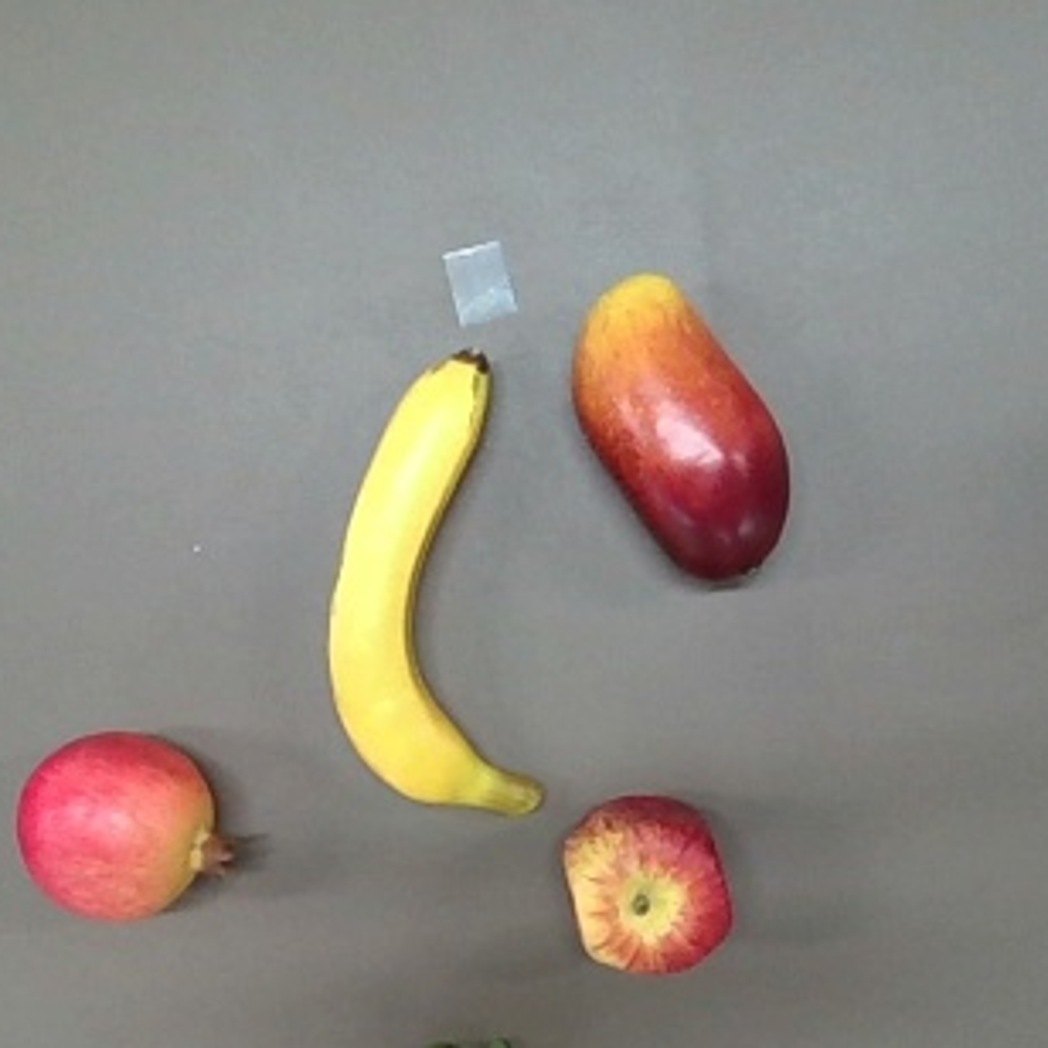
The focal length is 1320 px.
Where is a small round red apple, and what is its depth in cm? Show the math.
Location: (641, 855)
Endpoints: (628, 798), (666, 971)
Span in pixels = √((666 − 628)² + (971 − 798)²) = 177 px
Physical span ≈ 6.9 cm
Depth = focal length × physical span / span in pixels = 1320 × 6.9 / 177 = 51.5 cm
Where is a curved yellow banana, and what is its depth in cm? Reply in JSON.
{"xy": [393, 716], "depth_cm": 53.7}
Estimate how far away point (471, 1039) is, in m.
0.59
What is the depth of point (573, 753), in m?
0.57
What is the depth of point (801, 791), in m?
0.56
